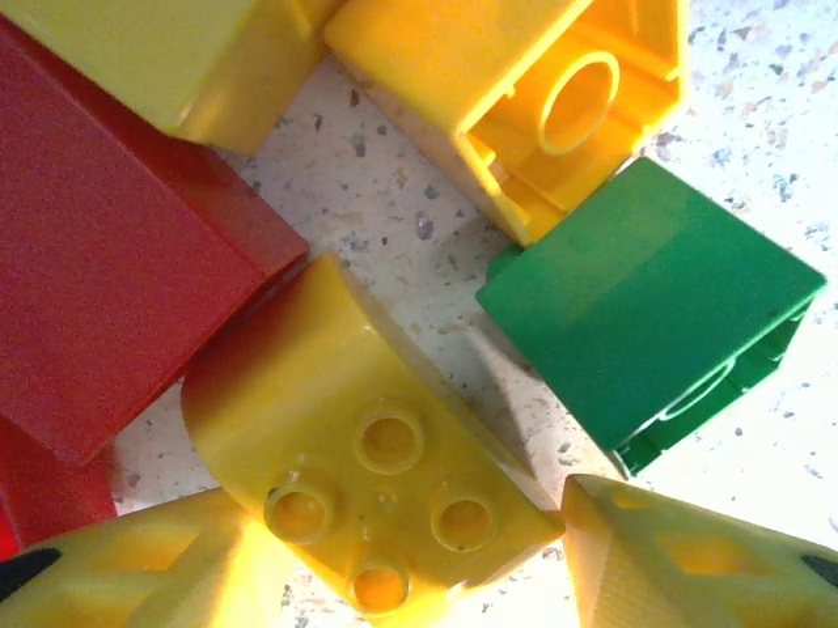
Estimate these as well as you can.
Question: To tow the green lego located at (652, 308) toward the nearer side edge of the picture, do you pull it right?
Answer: yes

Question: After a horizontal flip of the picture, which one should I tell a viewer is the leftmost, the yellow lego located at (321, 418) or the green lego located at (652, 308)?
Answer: the green lego

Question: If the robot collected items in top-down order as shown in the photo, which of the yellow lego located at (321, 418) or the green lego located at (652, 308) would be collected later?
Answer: the yellow lego

